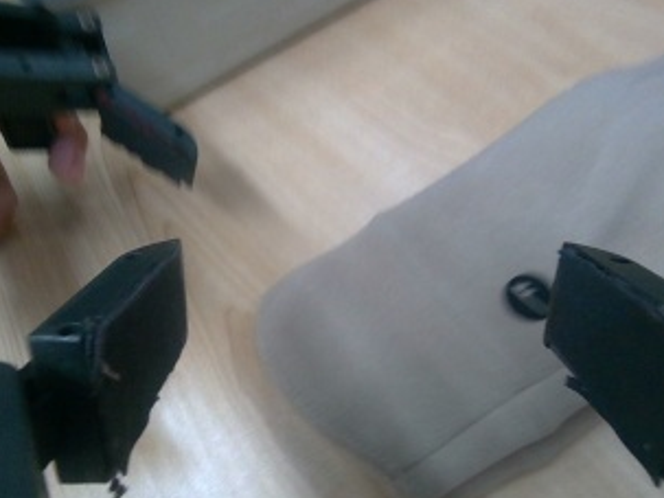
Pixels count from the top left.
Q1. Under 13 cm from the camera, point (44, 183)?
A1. no

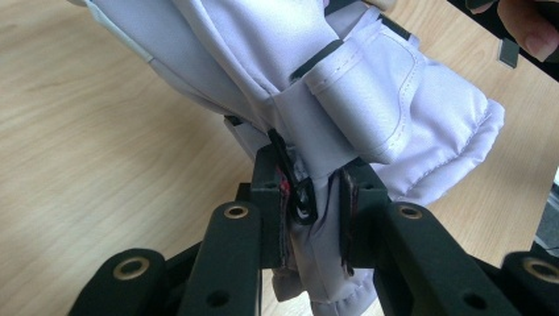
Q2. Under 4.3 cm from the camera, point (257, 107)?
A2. no

